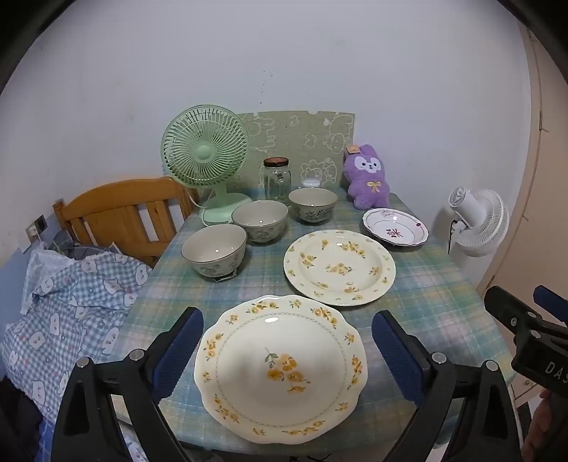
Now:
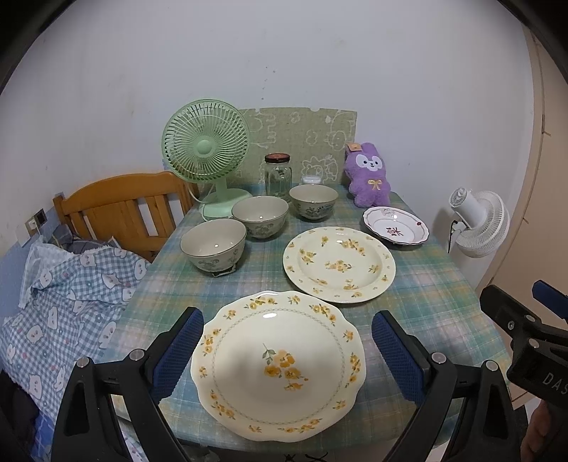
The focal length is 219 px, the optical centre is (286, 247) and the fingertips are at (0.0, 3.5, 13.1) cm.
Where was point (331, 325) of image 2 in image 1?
[333, 328]
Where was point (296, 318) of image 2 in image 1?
[298, 322]
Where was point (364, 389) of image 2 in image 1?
[367, 391]
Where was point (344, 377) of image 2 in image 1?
[346, 380]
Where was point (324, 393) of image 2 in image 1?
[327, 395]
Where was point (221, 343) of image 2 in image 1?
[224, 348]
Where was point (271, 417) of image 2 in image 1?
[274, 420]
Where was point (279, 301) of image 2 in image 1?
[281, 305]
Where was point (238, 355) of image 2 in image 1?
[241, 359]
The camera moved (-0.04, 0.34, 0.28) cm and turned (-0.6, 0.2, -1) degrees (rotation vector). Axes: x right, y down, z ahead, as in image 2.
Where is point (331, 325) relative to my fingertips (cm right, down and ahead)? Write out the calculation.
Same point in image 1: (333, 328)
Lens distortion: small
Without the rotation = (333, 328) rotated by (0.6, -0.2, 1) degrees = (331, 326)
Parallax in y = 326 - 325 = 1 px, too small to triangulate
Estimated depth ≈ 28.0 cm
Right of the camera ≈ 6.1 cm
Down from the camera ≈ 10.5 cm
From the fingertips = (right, down, depth) - fingertips = (6.1, 10.5, 28.0) - (0.0, 3.5, 13.1) = (6.1, 7.0, 14.9) cm
Is that point where the fingertips would close? no
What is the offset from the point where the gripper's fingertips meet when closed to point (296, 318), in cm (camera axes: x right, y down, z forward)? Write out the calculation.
Same point in image 1: (298, 322)
Lens distortion: small
Without the rotation = (298, 322) rotated by (0.6, -0.2, 1) degrees = (296, 320)
Parallax in y = 320 - 318 = 2 px, too small to triangulate
Estimated depth ≈ 30.2 cm
Right of the camera ≈ 1.5 cm
Down from the camera ≈ 10.2 cm
From the fingertips = (right, down, depth) - fingertips = (1.5, 10.2, 30.2) - (0.0, 3.5, 13.1) = (1.5, 6.7, 17.1) cm
Is that point where the fingertips would close? no
